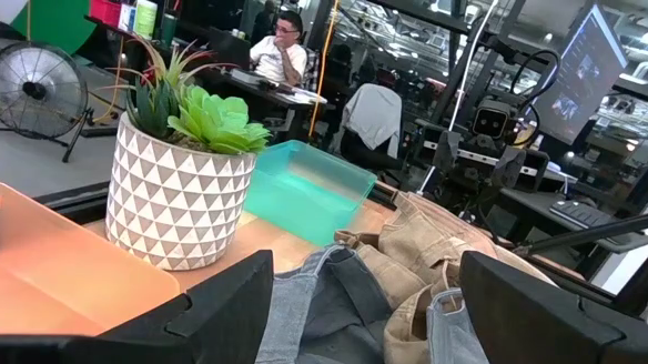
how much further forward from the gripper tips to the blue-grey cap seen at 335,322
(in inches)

roughly 6.8in

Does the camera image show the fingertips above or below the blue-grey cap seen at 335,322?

above

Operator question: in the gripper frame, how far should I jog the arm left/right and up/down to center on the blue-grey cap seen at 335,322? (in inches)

left 0.1in, then down 6.1in

